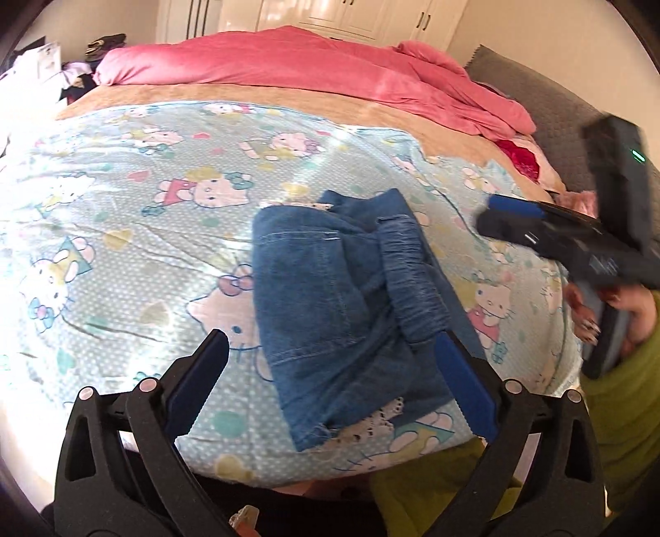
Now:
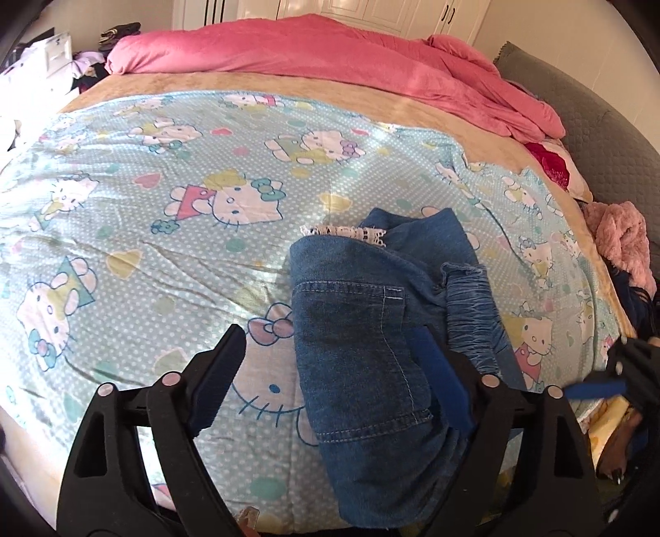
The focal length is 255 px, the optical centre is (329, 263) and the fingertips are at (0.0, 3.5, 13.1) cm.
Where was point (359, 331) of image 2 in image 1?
[303, 269]
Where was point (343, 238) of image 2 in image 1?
[293, 207]
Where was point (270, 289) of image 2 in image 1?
[238, 254]
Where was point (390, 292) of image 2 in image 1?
[327, 235]
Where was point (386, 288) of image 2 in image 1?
[324, 232]
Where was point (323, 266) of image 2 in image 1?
[273, 224]
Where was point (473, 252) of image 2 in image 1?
[419, 224]
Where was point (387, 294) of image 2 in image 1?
[325, 237]
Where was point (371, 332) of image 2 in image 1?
[313, 268]
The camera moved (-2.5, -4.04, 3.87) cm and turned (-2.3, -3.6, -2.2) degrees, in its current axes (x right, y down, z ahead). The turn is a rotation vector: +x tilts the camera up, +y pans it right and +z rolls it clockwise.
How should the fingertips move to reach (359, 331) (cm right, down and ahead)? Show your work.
Match in image 1: (303, 269)
Lens distortion: small
With the camera's turn undone = (303, 269) rotated by (2.3, 3.6, 2.2) degrees = (319, 258)
Shift in y = 258 - 331 = -73 px
Pixels from centre = 258 - 263 = -5 px
Depth = (focal length · move down - pixels from centre · move ahead) / shift = (255 · (-4.04) - (-5) · 3.87) / (-73) = (-1030.2 - (-19.35)) / (-73) = -1010.85 / (-73) = 13.8 cm
Right of the camera = (x - centre x) · depth / focal length = (359 - 329) · 13.8 / 255 = 1.6 cm
Down from the camera = (y - centre y) · depth / focal length = (331 - 263) · 13.8 / 255 = 3.7 cm
Offset = (right, down, depth) - fingertips = (1.6, 3.7, 13.8) - (0.0, 3.5, 13.1) = (1.6, 0.2, 0.7) cm
Is that point where the fingertips would close? maybe
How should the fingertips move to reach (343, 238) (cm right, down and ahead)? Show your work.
Match in image 1: (293, 207)
Lens distortion: small
With the camera's turn undone = (293, 207) rotated by (2.3, 3.6, 2.2) degrees = (311, 196)
Shift in y = 196 - 238 = -42 px
Pixels from centre = 196 - 263 = -67 px
Depth = (focal length · move down - pixels from centre · move ahead) / shift = (255 · (-4.04) - (-67) · 3.87) / (-42) = (-1030.2 - (-259.29)) / (-42) = -770.91 / (-42) = 18.4 cm
Right of the camera = (x - centre x) · depth / focal length = (343 - 329) · 18.4 / 255 = 1.0 cm
Down from the camera = (y - centre y) · depth / focal length = (238 - 263) · 18.4 / 255 = -1.8 cm
Offset = (right, down, depth) - fingertips = (1.0, -1.8, 18.4) - (0.0, 3.5, 13.1) = (1.0, -5.3, 5.3) cm
Is that point where the fingertips would close? no
